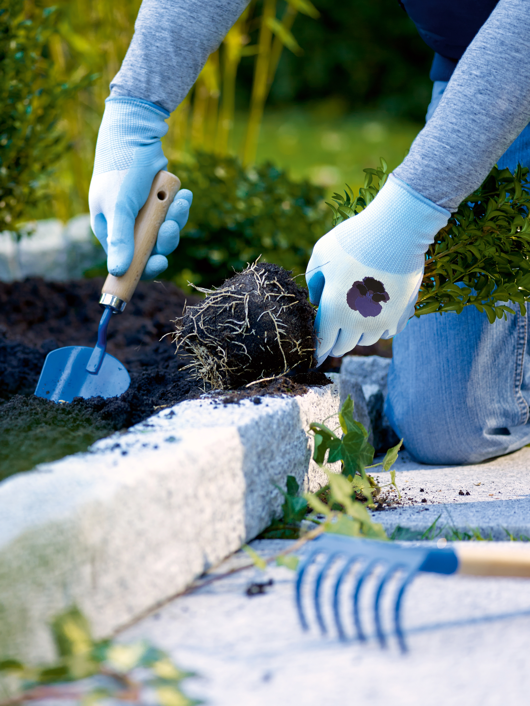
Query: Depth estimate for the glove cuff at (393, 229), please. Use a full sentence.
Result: The glove cuff at (393, 229) appears at a camera distance of 0.949 metres.
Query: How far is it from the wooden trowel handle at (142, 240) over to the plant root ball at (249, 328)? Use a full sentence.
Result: The distance of the wooden trowel handle at (142, 240) from the plant root ball at (249, 328) is about 0.176 metres.
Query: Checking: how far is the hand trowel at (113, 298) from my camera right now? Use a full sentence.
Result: From the lens, the hand trowel at (113, 298) is about 1.029 metres away.
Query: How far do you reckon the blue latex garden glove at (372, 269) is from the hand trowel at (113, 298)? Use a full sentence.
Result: The hand trowel at (113, 298) lies at a distance from the blue latex garden glove at (372, 269) of about 0.269 metres.
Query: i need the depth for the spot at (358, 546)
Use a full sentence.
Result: From where the picture was taken, the spot at (358, 546) is about 0.746 metres away.
